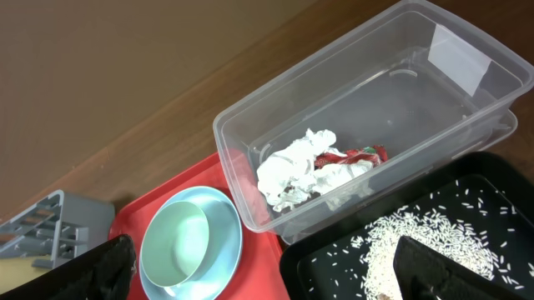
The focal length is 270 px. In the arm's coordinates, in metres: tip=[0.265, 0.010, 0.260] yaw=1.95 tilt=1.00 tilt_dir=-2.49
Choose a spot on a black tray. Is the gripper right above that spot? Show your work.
Black tray: at (485, 174)
Going straight down, the gripper lands at: (356, 287)
Gap right in the picture ≈ 0.161 m
Gap up in the picture ≈ 0.111 m
Picture right, in the arm's axes = (cos(yaw), sin(yaw)) = (cos(1.95), sin(1.95)) = (-0.370, 0.929)
Picture up, in the arm's axes = (-sin(yaw), cos(yaw)) = (-0.929, -0.370)
Move = gap right * picture right + gap up * picture up = 0.161 * (-0.370, 0.929) + 0.111 * (-0.929, -0.370) = (-0.163, 0.108) m
Target = tip + move = (0.265, 0.010) + (-0.163, 0.108) = (0.102, 0.118) m
Distance to move = sqrt((-0.163)^2 + 0.108^2) = 0.196 m
Lined up (within 0.02 m)? 0.196 >= 0.02, so no
